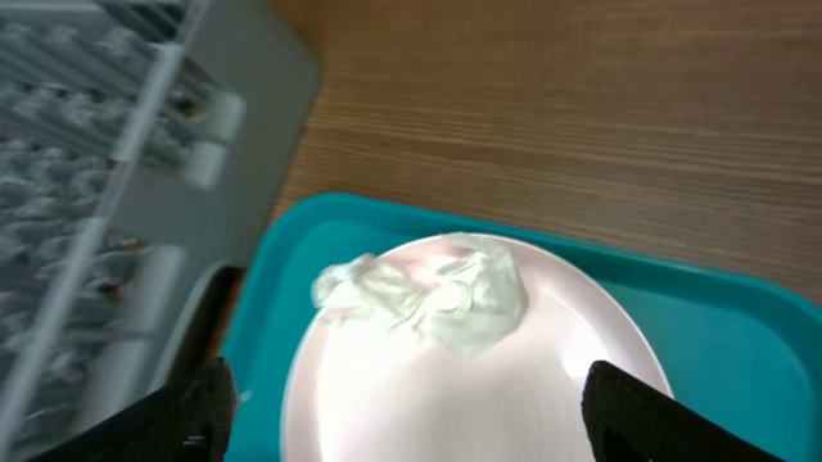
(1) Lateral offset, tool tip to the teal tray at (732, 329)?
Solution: 16cm right
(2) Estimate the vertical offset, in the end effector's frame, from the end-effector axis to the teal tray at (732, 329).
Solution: 6cm down
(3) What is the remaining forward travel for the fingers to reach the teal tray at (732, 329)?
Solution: 9cm
